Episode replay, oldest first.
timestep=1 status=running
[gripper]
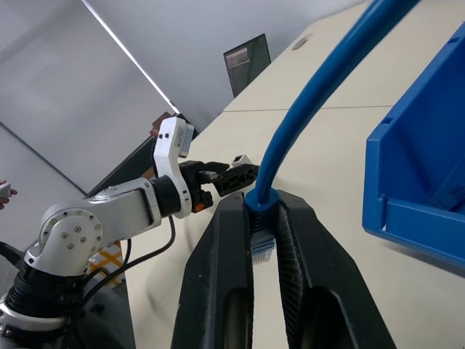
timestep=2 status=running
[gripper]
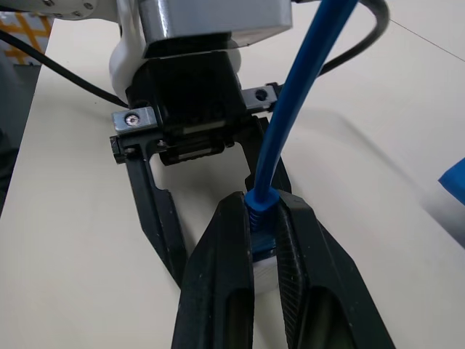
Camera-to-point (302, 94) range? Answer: 61 millimeters
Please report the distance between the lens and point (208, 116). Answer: 118 millimeters
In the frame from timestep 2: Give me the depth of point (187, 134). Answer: 123 millimeters
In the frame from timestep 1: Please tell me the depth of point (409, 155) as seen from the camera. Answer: 186 millimeters
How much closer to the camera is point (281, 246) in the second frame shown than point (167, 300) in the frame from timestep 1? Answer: 249 millimeters
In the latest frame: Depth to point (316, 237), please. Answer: 69 millimeters
